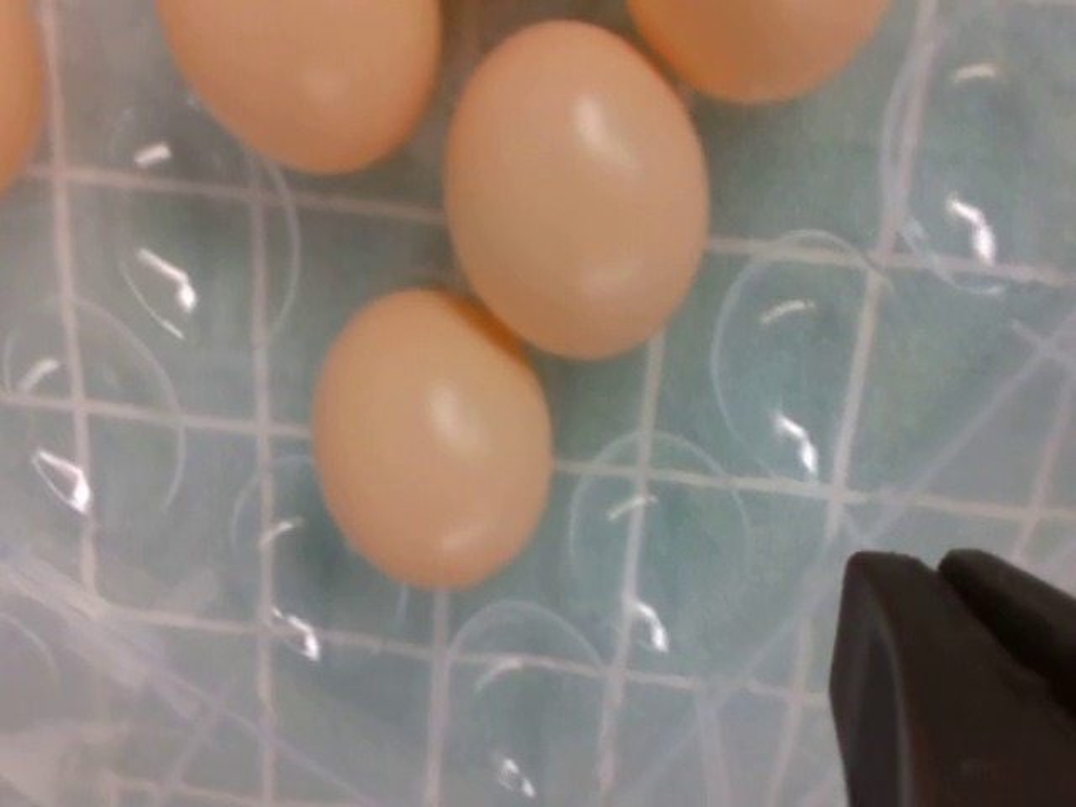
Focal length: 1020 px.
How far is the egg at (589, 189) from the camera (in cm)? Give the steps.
Real size ≈ 4.1 cm
Edge pixels: (446, 189), (708, 189)
Size in pixels = 708 - 446 = 262 px
Depth = focal length · real size / size in pixels = 1020 · 4.1 / 262 = 16.0 cm
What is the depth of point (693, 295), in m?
0.198
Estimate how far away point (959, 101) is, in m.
0.182
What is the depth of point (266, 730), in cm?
24.3
